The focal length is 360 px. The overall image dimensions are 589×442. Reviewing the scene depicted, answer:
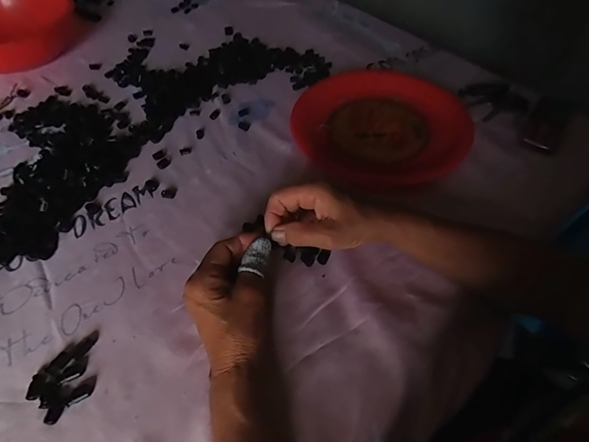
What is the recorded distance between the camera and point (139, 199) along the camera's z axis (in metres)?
0.480

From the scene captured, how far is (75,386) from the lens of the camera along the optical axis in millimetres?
341

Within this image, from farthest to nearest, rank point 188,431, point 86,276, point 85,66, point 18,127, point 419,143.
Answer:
point 85,66 → point 18,127 → point 419,143 → point 86,276 → point 188,431

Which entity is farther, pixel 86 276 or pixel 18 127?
pixel 18 127

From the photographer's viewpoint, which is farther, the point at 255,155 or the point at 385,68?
the point at 385,68

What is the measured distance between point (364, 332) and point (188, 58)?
1.980 ft

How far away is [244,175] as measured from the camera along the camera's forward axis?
49.4 cm

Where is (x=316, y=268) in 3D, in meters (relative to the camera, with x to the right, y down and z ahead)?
(0.026, 0.054, 0.401)

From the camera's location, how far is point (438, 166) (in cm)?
48.1

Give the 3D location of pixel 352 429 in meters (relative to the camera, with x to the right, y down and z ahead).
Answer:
(0.050, 0.177, 0.298)

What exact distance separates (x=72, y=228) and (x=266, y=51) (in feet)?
1.512

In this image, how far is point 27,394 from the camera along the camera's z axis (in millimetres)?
337

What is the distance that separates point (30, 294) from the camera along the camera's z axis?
402 mm

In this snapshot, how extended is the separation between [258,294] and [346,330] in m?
0.101

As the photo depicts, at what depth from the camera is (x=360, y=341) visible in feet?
1.122

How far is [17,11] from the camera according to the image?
67.3 centimetres

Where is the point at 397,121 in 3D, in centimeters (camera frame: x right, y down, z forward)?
(16.3, -15.6, 54.7)

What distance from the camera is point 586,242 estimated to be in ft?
1.557

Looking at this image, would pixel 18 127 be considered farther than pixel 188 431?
Yes

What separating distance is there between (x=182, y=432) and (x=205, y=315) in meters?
0.102

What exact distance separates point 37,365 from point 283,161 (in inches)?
13.76

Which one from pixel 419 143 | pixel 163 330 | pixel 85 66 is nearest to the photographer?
pixel 163 330

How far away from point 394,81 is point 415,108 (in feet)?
0.212
